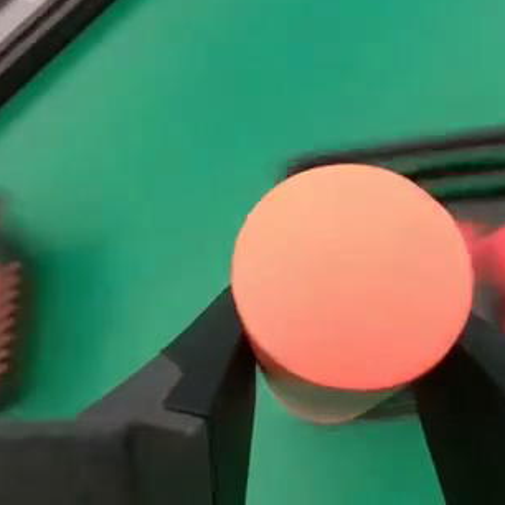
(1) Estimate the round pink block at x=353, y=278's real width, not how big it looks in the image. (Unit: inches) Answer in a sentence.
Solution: The round pink block at x=353, y=278 has a width of 1.3 inches.
